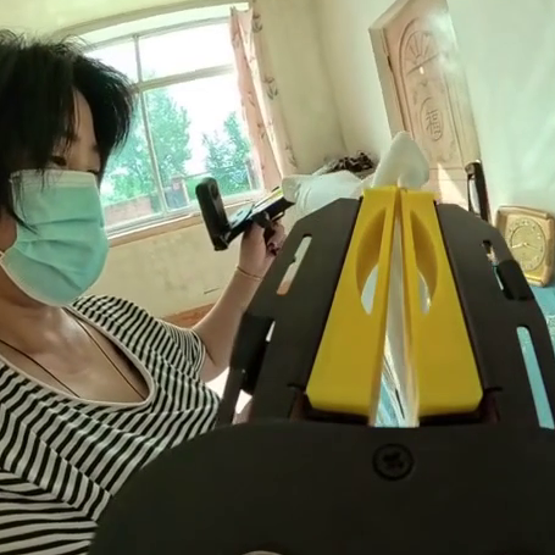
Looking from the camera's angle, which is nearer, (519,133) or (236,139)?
(519,133)

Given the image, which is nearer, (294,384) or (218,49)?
(294,384)

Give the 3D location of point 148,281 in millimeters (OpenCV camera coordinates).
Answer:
(-1560, 89, 4143)

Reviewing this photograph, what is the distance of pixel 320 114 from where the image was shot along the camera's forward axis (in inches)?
144.40

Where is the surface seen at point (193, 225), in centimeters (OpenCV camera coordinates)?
(-98.6, -56.5, 398.1)

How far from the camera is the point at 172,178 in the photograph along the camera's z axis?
13.020 feet

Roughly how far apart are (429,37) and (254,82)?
7.212 feet

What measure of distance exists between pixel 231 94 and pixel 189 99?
1.652 feet

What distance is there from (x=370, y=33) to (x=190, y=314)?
364.9cm

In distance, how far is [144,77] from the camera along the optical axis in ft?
11.933

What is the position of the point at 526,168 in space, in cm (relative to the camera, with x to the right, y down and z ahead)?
(125.1, -52.4, 135.1)

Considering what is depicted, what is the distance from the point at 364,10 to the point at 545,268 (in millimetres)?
2600

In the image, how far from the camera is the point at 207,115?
378.0 cm

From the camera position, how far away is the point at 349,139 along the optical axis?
3.636m

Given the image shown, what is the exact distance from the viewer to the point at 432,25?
1.667 m

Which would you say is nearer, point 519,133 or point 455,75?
point 519,133

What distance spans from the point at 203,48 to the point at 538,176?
3.964 m

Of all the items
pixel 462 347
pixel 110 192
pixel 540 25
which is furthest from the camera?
pixel 110 192

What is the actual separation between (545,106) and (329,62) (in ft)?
9.775

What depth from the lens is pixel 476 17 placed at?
1.213 m

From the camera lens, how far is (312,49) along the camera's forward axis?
3.418 metres

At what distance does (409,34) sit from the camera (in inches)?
77.67

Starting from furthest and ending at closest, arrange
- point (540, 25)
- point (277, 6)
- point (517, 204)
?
point (277, 6)
point (517, 204)
point (540, 25)
